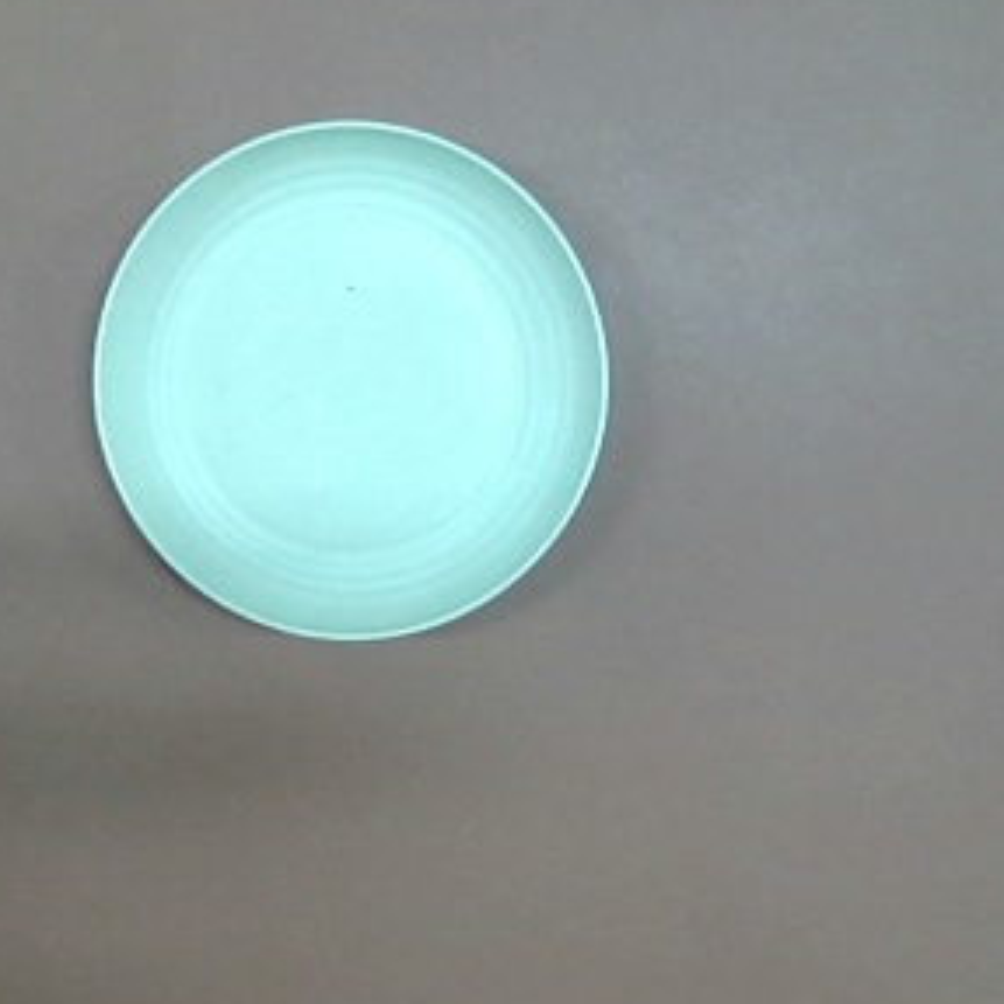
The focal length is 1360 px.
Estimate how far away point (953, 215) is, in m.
0.608
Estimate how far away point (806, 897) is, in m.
0.656
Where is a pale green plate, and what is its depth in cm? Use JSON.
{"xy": [351, 341], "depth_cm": 61.2}
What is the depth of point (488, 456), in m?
0.618
